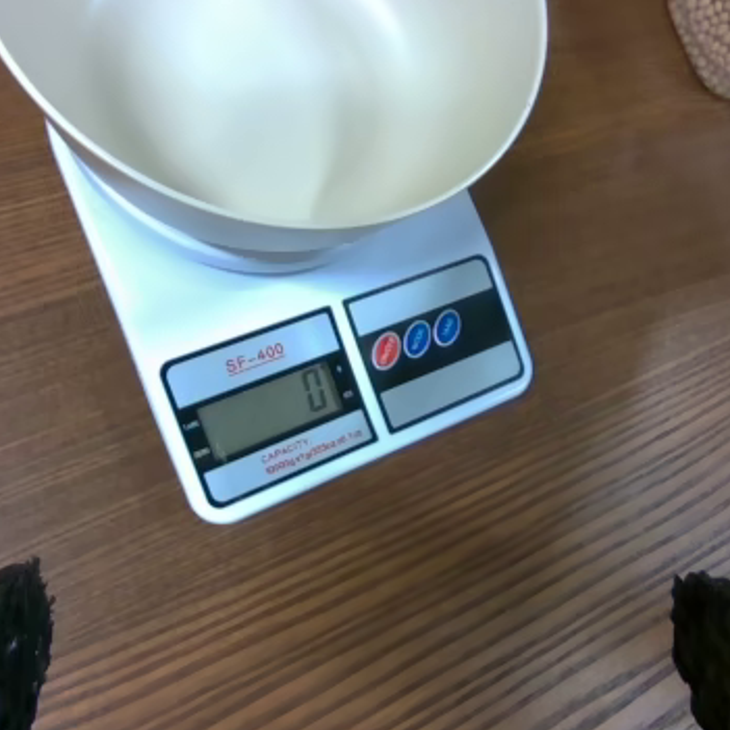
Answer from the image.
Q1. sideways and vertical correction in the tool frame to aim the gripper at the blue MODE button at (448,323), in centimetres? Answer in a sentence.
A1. The gripper should go 3 cm right and 3 cm down.

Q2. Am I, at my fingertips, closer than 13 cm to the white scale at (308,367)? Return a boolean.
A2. false

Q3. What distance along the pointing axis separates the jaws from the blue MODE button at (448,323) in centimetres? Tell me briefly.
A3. Roughly 19 cm.

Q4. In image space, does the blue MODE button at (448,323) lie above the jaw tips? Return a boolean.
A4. True.

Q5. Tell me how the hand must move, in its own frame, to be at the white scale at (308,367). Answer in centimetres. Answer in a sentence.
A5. Measured from the fingertips in the end effector's frame, the white scale at (308,367) lies 3 cm left, 4 cm down and 16 cm forward.

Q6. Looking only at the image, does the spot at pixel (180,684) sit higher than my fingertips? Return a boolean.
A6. False.

